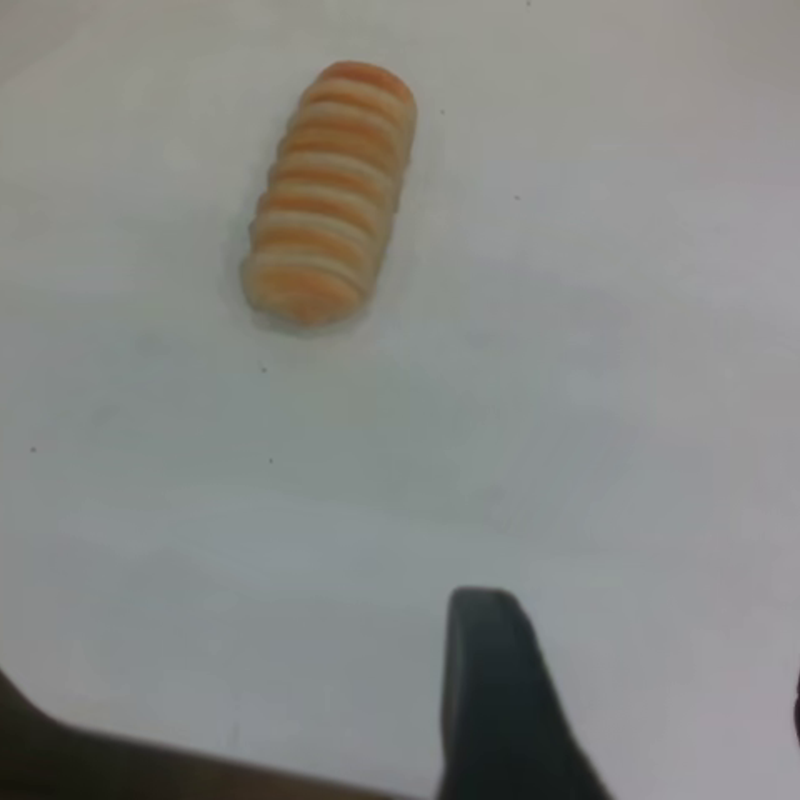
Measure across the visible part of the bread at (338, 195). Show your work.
True span ≈ 6.1 cm
Edge pixels: (270, 175), (394, 212)
Span in pixels = √((394 − 270)² + (212 − 175)²) = 129 px
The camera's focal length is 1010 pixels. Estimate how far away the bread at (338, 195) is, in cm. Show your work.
Distance = focal length × true span ÷ span in pixels = 1010 × 6.1 ÷ 129 = 47.8 cm
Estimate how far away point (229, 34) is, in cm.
55.5
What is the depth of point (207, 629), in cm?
41.6
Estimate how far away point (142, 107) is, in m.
0.531
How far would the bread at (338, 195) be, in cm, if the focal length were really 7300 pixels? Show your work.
Distance = focal length × true span ÷ span in pixels = 7300 × 6.1 ÷ 129 = 345.2 cm
